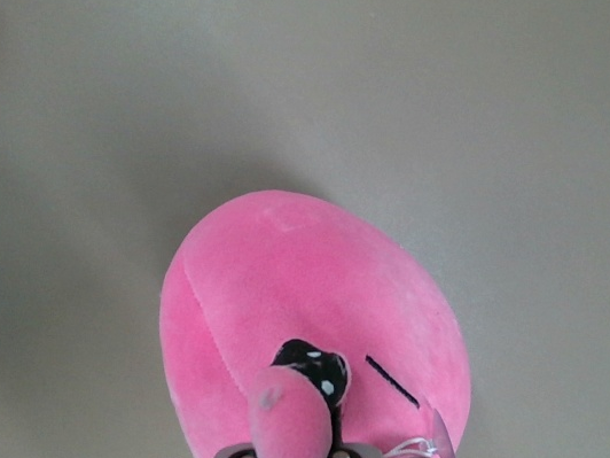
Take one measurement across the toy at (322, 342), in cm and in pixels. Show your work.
True size ≈ 18.8 cm
Endpoints: (176, 407), (439, 292)
Size in the image = √((439 − 176)² + (407 − 292)²) = 287 px
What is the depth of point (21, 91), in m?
0.345
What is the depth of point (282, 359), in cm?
17.3
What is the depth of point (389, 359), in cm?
23.6
